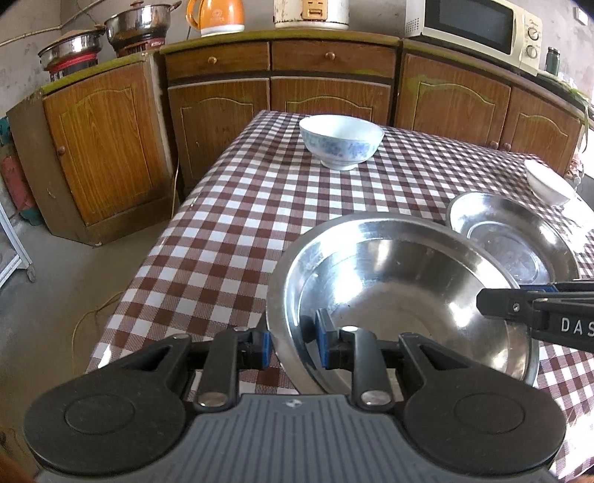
**Looking at this photo, what's the depth of the spot at pixel <123, 396>? (in inches) No need to be exact. Leave out the unit.**
2

**How far away from the viewer does the spot at pixel <359, 208> sit? (in inches) No need to be exact. Leave out the unit.**
13

**Say the depth of the spot at pixel <309, 338>. (in inches) No need to be exact. Leave out the unit.**
6

